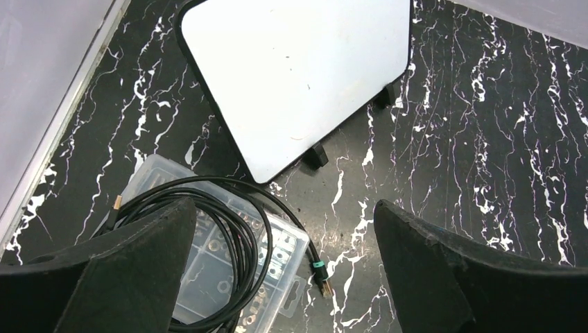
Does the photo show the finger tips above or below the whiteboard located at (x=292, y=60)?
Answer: below
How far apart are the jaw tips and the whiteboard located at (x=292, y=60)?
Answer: 19.7 cm
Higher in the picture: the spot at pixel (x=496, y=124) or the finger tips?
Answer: the spot at pixel (x=496, y=124)
